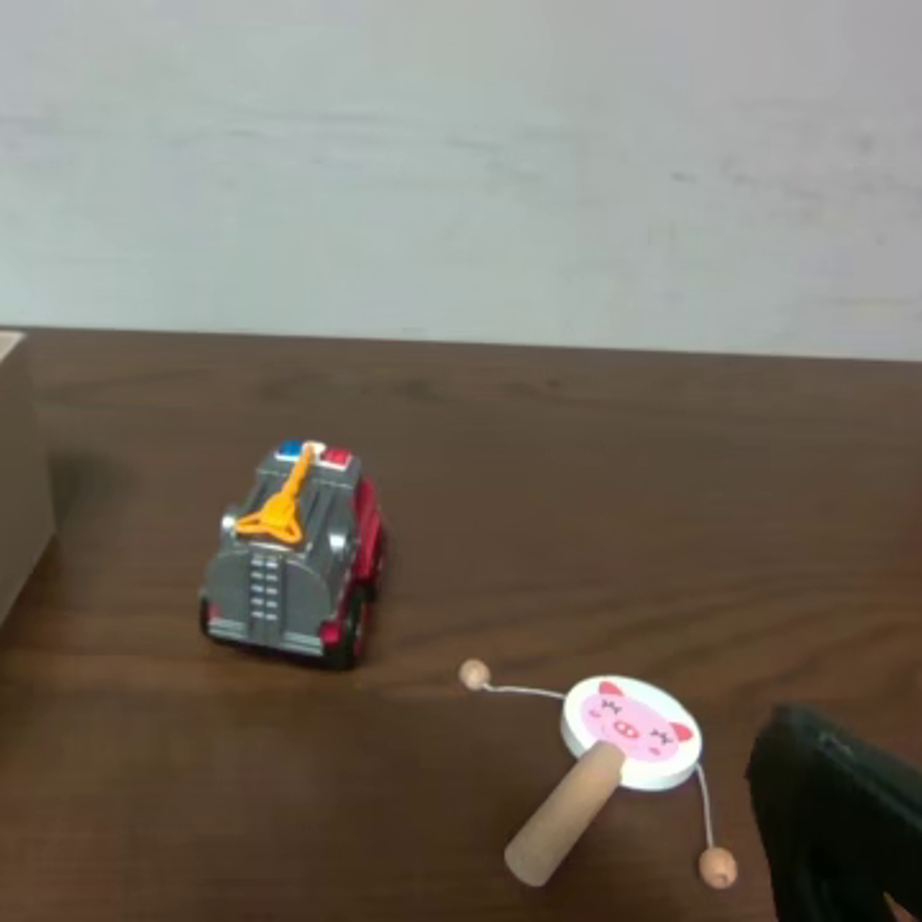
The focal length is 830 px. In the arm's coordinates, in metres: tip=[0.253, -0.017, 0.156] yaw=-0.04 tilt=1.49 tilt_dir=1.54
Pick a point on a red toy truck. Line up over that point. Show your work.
Red toy truck: at (298, 557)
Going straight down, the gripper lands: below the picture
Gap right in the picture ≈ -0.021 m
Gap up in the picture ≈ 0.172 m
Picture right, in the arm's axes = (cos(yaw), sin(yaw)) = (cos(-0.04), sin(-0.04)) = (0.999, -0.040)
Picture up, in the arm's axes = (-sin(yaw), cos(yaw)) = (0.040, 0.999)
Move = gap right * picture right + gap up * picture up = -0.021 * (0.999, -0.040) + 0.172 * (0.040, 0.999) = (-0.014, 0.173) m
Target = tip + move = (0.253, -0.017) + (-0.014, 0.173) = (0.239, 0.156) m
Length of the move = sqrt((-0.014)^2 + 0.173^2) = 0.174 m
Lined up before the move (within 0.02 m)? 0.174 >= 0.02, so no
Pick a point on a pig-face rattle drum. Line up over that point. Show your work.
Pig-face rattle drum: at (605, 759)
Going straight down, the gripper lands: below the picture
Gap right in the picture ≈ 0.087 m
Gap up in the picture ≈ 0.135 m
Picture right, in the arm's axes = (cos(yaw), sin(yaw)) = (cos(-0.04), sin(-0.04)) = (0.999, -0.040)
Picture up, in the arm's axes = (-sin(yaw), cos(yaw)) = (0.040, 0.999)
Move = gap right * picture right + gap up * picture up = 0.087 * (0.999, -0.040) + 0.135 * (0.040, 0.999) = (0.092, 0.131) m
Target = tip + move = (0.253, -0.017) + (0.092, 0.131) = (0.345, 0.114) m
Length of the move = sqrt(0.092^2 + 0.131^2) = 0.160 m
Lined up before the move (within 0.02 m)? 0.160 >= 0.02, so no
